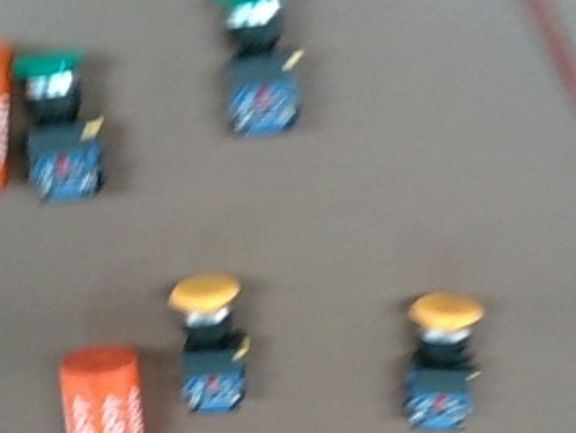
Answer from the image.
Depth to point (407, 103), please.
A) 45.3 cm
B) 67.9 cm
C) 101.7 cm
A) 45.3 cm
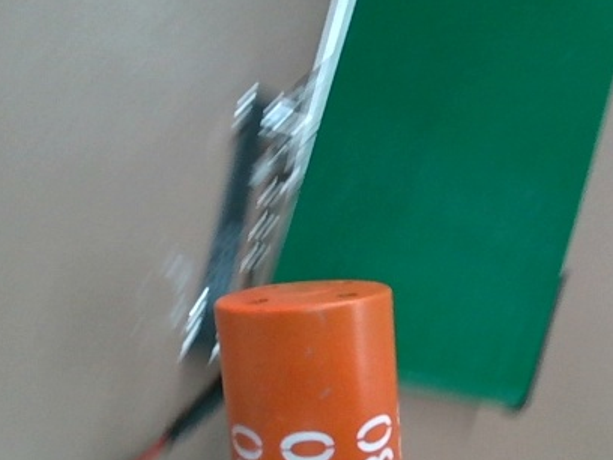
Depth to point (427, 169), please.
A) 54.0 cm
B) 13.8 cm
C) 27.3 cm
C) 27.3 cm
